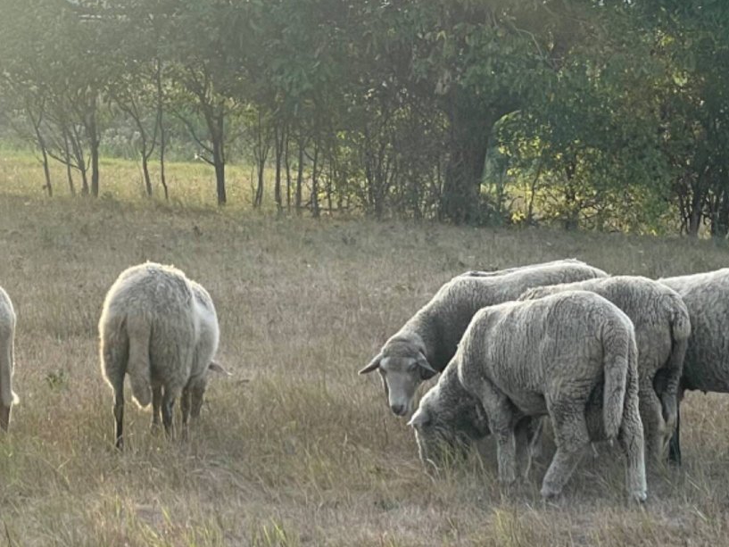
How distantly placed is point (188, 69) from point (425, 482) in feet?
59.3

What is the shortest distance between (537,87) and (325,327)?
838 centimetres

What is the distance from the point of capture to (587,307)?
22.9ft

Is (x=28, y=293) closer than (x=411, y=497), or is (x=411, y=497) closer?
(x=411, y=497)

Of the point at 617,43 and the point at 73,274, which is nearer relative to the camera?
the point at 73,274

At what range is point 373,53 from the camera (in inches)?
868

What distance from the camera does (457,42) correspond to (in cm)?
2055

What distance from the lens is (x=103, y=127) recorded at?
30486mm

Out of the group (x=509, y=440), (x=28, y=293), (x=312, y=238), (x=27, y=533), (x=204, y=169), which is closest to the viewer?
(x=27, y=533)

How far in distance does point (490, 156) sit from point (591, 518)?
2060cm

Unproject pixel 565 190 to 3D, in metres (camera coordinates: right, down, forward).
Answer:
(3.60, -1.49, 23.35)

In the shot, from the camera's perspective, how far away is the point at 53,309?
41.2 ft

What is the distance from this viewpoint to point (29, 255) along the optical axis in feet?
54.3

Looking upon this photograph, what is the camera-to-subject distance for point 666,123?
23.0m

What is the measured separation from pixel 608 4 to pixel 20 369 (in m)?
12.6

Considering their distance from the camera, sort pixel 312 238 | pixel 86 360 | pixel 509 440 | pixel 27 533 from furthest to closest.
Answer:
pixel 312 238, pixel 86 360, pixel 509 440, pixel 27 533

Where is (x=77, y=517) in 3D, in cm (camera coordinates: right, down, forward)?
(-144, 122, 637)

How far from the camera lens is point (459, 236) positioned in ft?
65.8

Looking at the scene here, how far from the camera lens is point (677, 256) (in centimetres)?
1777

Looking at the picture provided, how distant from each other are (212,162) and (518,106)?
756 centimetres

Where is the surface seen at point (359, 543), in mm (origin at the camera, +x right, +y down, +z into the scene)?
(-27, 1294, 6149)

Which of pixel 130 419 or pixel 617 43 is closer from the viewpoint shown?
pixel 130 419

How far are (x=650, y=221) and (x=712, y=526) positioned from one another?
1681cm
